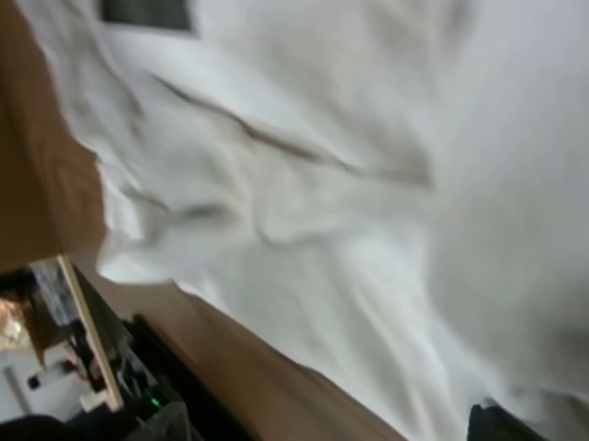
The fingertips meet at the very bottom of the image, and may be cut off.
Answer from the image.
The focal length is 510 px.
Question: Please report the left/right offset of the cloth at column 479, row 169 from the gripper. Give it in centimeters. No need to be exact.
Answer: right by 3

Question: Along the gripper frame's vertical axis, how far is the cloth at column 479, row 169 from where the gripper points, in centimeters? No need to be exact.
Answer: up by 4

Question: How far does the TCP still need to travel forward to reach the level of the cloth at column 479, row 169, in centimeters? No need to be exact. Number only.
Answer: 4

